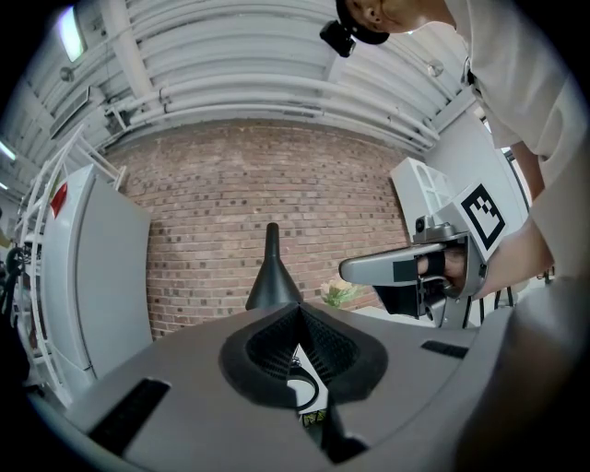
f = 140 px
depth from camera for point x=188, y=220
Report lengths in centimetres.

That's 81.6 cm.

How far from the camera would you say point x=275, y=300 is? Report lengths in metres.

It's about 0.288 m away.

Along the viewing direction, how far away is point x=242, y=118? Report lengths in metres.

1.131 m.

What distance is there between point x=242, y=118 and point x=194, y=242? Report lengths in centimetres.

roughly 128.9 cm

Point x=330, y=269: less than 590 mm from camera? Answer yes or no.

No

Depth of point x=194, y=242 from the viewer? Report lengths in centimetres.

Its depth is about 79.4 cm.

